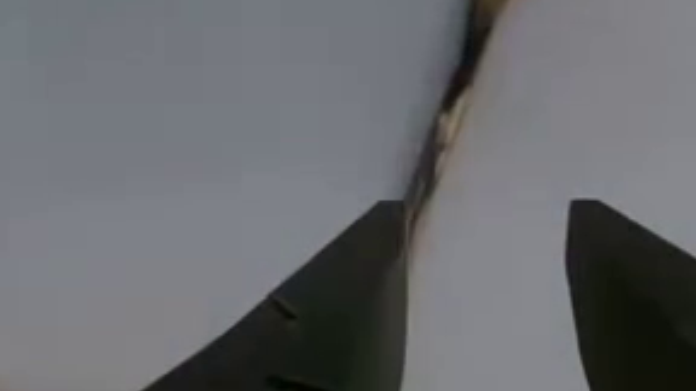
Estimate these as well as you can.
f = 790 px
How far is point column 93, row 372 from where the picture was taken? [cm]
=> Estimated at 17.5 cm.
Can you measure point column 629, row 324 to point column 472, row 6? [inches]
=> Looks like 3.1 in.
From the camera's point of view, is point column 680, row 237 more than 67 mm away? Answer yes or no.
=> yes
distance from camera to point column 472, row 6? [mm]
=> It's 143 mm away.
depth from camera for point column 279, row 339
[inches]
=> 2.8 in or so.
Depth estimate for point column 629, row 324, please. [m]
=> About 0.083 m.
